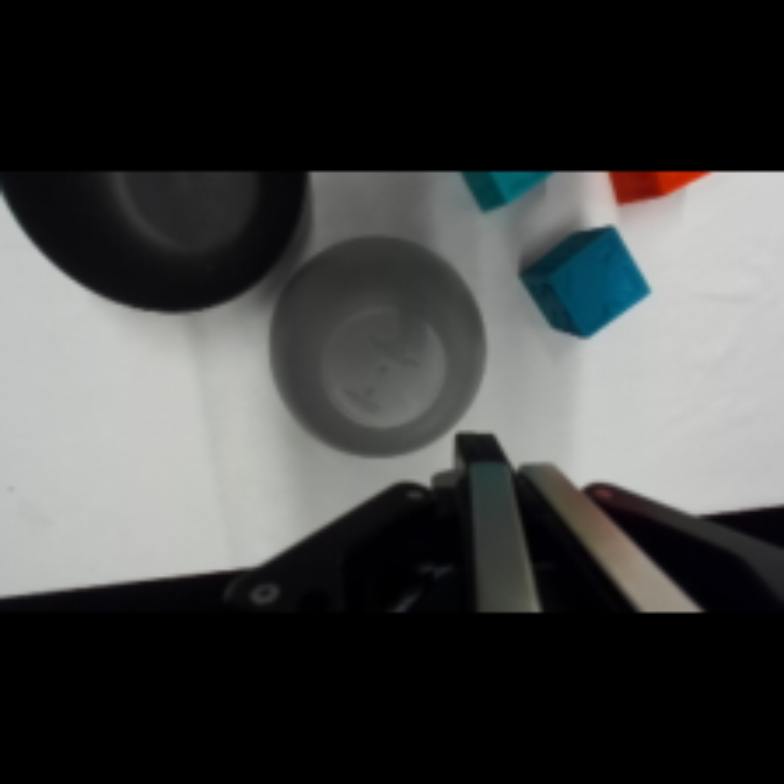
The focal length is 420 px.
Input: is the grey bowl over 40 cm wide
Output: Nope
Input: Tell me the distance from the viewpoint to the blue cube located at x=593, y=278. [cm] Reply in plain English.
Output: Around 29.8 cm.
